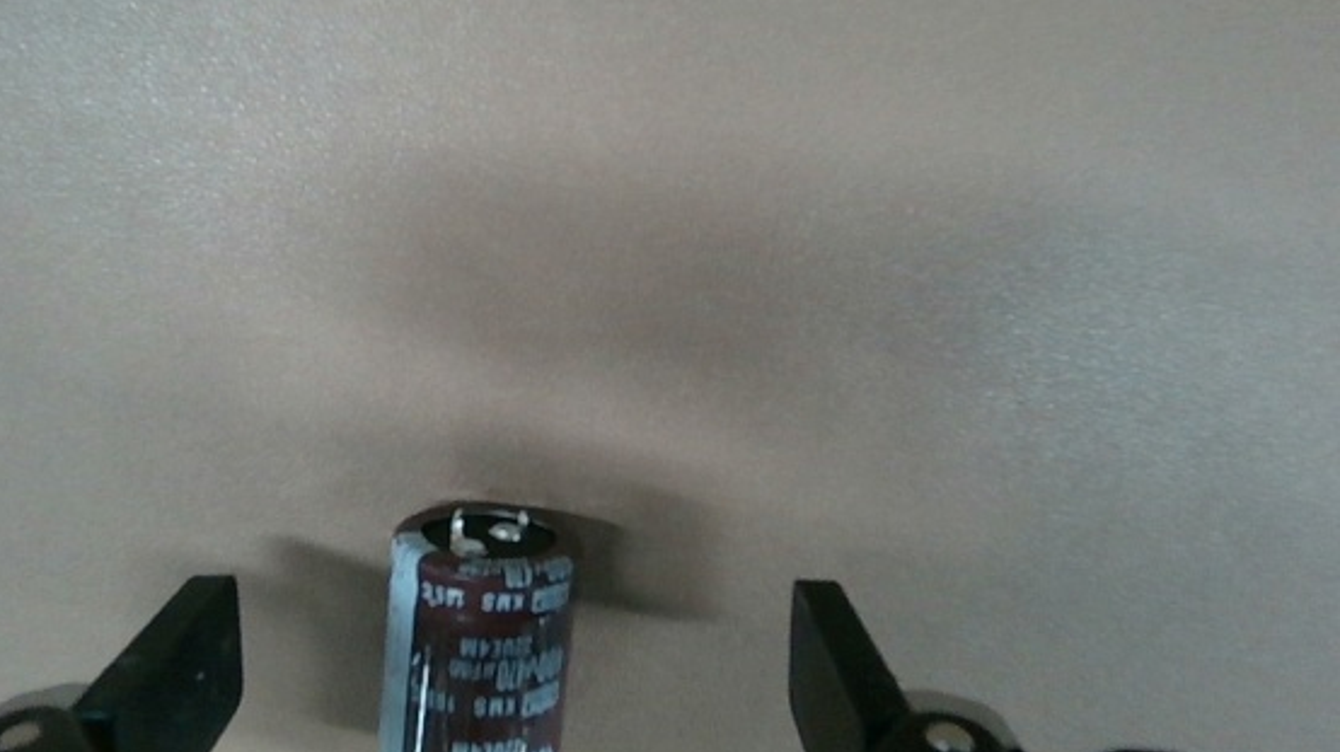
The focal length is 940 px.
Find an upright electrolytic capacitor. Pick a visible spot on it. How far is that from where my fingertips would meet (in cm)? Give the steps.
Where the fingertips would meet: at (514, 630), depth ≈ 16.4 cm
Upright electrolytic capacitor: at (482, 668), depth ≈ 13.7 cm
Forward = object depth - fingertip depth = 13.7 - 16.4 = -2.7 cm
Right of the fingertips ≈ -0.3 cm
Down from the fingertips ≈ -0.5 cm
Distance = √(forward² + right² + down²) = √((-2.7)² + (-0.3)² + (-0.5)²) = 2.8 cm
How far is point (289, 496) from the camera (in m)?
0.163
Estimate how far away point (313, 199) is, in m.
0.158
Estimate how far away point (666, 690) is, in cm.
16.8
